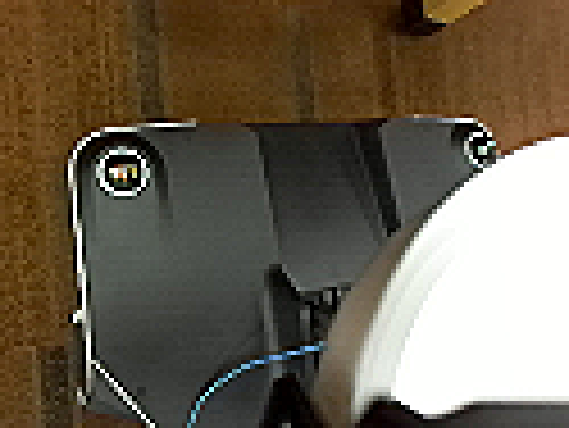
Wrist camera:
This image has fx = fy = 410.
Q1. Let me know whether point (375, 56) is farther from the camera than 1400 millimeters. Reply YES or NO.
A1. NO.

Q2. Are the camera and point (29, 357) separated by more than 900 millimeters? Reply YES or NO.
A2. NO.

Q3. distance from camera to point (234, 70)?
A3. Approximately 817 millimeters.

